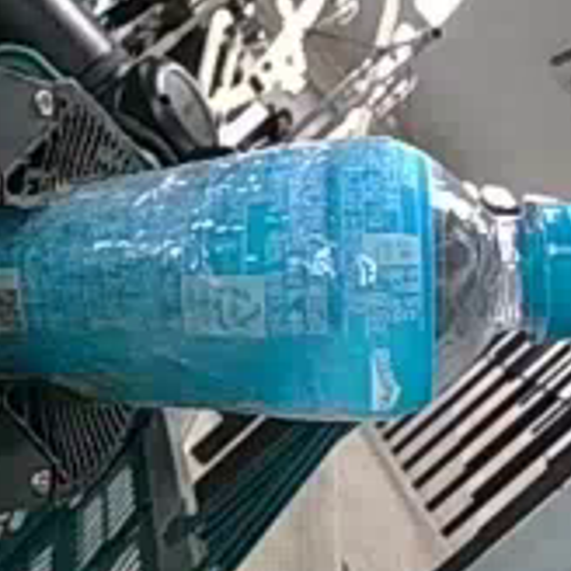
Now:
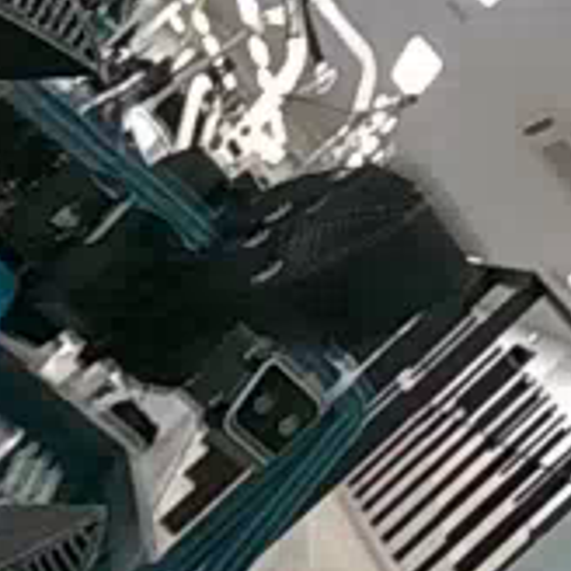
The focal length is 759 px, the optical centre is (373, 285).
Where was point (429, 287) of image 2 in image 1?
moved
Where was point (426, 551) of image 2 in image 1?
[446, 479]
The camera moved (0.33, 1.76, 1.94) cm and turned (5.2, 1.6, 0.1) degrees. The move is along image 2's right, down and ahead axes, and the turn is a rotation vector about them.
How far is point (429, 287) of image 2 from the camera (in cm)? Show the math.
Same point in image 1: it moved, so can't triangulate
Estimated depth ≈ 19.5 cm
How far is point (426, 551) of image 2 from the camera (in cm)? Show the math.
Same point in image 1: (446, 479)
Lens distortion: small
With the camera's turn undone = (446, 479) rotated by (-5.2, -1.6, -0.1) degrees = (427, 554)
Parallax in y = 554 - 551 = 3 px, too small to triangulate
Estimated depth ≈ 347.8 cm
